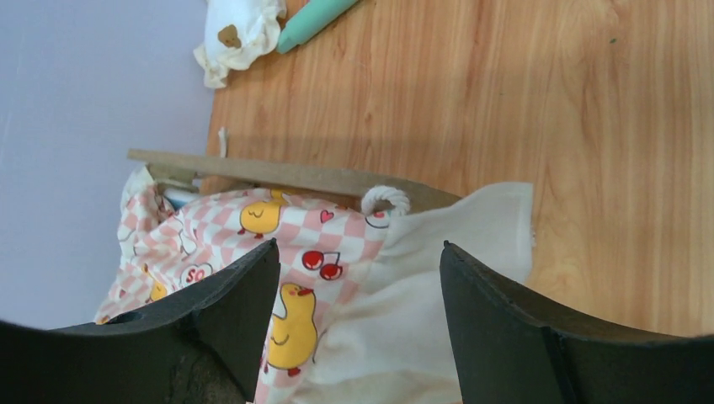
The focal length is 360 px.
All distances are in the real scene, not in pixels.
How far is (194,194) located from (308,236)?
25.4 centimetres

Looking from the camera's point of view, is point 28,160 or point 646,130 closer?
point 646,130

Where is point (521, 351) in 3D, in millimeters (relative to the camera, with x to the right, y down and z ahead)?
(32, 30, 74)

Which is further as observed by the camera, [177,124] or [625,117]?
[177,124]

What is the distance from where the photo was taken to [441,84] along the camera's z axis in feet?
1.12

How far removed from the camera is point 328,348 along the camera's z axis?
18.6cm

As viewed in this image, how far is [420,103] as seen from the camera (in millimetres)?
354

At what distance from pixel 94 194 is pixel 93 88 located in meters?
0.14

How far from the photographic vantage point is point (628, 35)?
25.4 centimetres

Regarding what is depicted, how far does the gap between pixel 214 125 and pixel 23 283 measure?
32.1 cm

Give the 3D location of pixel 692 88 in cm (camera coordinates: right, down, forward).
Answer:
(20.9, -7.4, 22.9)

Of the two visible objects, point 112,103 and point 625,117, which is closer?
point 625,117

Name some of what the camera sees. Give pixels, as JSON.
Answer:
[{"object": "ruffle", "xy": [438, 287]}]

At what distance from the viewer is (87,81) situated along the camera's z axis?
18.60 inches

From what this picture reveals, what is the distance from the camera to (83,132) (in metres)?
0.47

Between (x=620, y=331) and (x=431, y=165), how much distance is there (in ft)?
0.92

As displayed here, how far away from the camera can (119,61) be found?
19.62 inches

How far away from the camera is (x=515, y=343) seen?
0.08 metres
